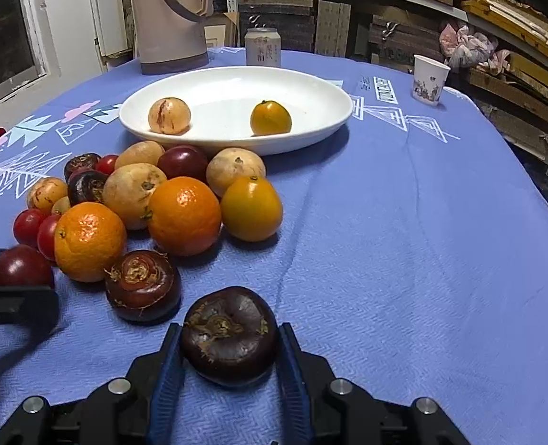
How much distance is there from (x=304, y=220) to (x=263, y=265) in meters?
0.049

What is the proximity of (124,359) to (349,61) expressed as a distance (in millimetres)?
752

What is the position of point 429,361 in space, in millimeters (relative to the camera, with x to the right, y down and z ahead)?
(85, 69, 126)

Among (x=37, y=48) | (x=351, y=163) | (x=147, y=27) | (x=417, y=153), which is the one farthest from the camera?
(x=37, y=48)

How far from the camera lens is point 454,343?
0.134 meters

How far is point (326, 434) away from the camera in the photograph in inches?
2.40

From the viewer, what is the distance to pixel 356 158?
0.272 m

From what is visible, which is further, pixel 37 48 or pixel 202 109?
pixel 37 48

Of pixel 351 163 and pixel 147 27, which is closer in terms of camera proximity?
pixel 351 163

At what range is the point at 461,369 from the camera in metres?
0.121

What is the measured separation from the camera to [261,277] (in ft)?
0.535

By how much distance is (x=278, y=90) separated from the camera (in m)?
0.381

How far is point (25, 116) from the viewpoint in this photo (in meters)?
0.965

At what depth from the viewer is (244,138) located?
8.38 inches

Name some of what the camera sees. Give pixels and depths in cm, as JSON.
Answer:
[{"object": "white plate", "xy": [329, 130], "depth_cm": 24.2}, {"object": "blue tablecloth", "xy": [424, 241], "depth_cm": 19.2}]

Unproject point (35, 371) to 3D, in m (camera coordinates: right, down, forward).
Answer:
(-0.125, 0.077, 0.101)

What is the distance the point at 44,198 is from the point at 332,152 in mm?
260

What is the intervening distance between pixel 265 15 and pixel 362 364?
1.606 metres
